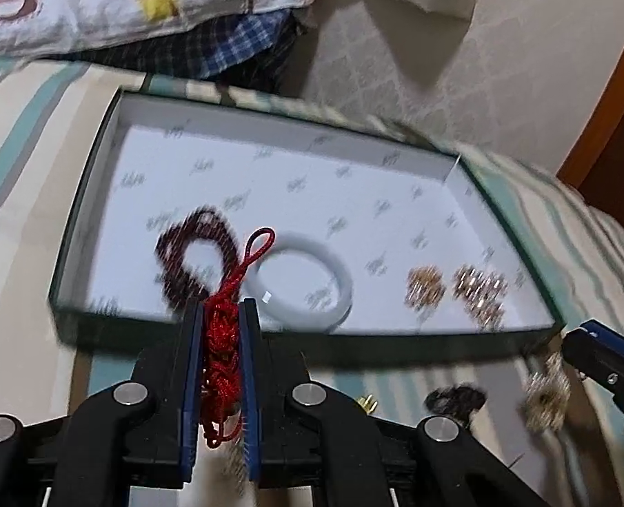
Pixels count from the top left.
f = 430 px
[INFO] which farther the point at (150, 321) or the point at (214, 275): the point at (214, 275)
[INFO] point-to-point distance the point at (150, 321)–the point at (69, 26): 54.9cm
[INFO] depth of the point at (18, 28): 40.8cm
